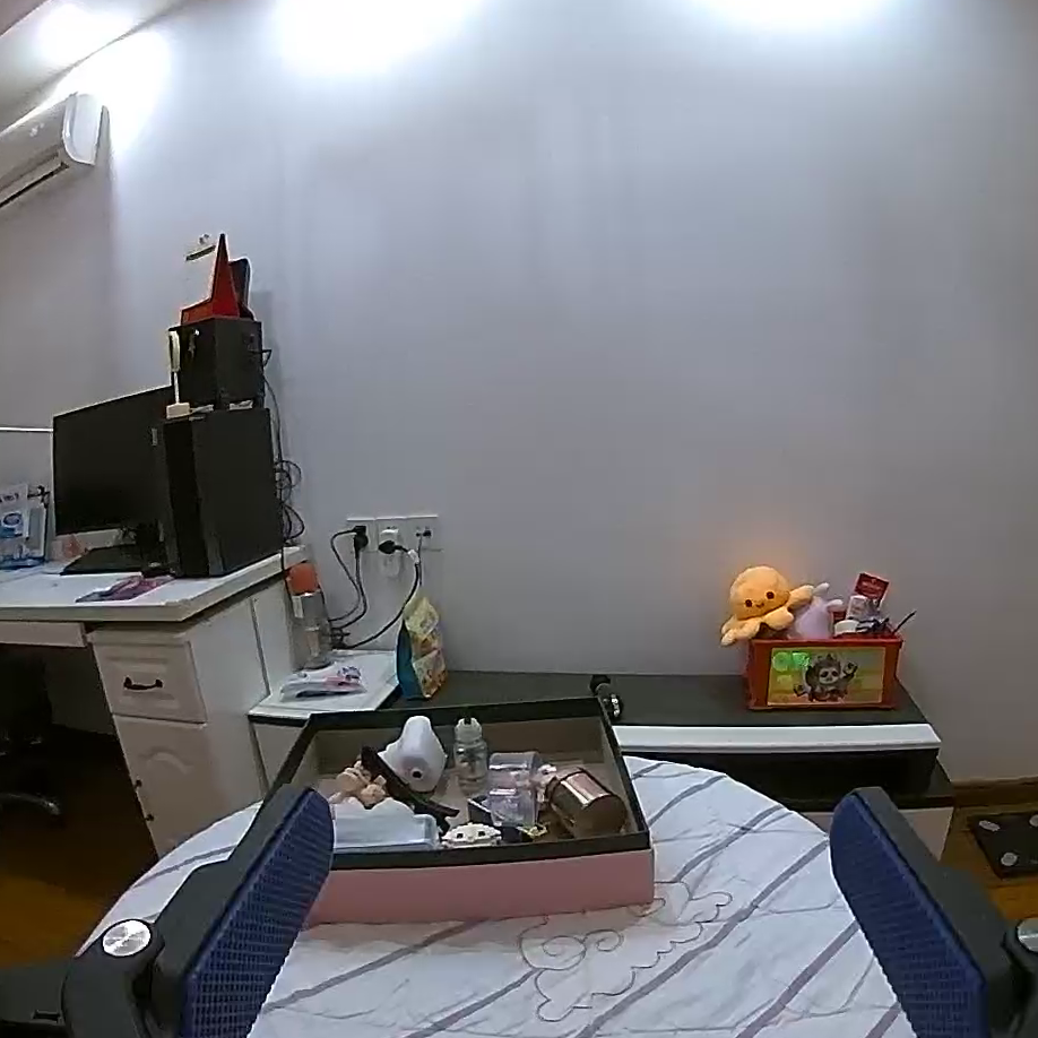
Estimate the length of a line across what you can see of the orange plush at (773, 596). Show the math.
Actual size: about 18.2 cm
Opposite edges: (731, 608), (812, 586)
Apparent size = sqrt((812 - 731)^2 + (608 - 586)^2) = 84 px
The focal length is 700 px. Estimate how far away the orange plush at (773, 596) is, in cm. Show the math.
Distance from the camera = focal length * actual size / apparent size = 700 * 18.2 / 84 = 151.7 cm
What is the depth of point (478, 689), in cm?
161.5
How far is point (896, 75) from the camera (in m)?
1.205
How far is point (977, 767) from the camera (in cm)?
162.5
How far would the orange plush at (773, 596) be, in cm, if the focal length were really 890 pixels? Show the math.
Distance from the camera = focal length * actual size / apparent size = 890 * 18.2 / 84 = 192.8 cm
